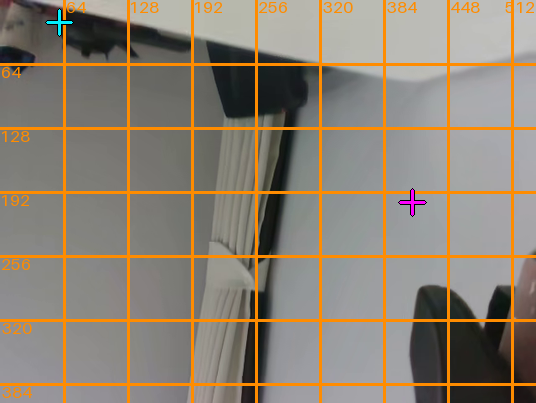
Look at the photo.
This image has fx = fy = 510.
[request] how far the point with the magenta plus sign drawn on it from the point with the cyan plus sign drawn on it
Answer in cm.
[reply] 91.3 centimeters
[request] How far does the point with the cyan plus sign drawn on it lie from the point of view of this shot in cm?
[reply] 114.0 centimeters
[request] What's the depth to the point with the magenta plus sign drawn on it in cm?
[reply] 62.8 centimeters
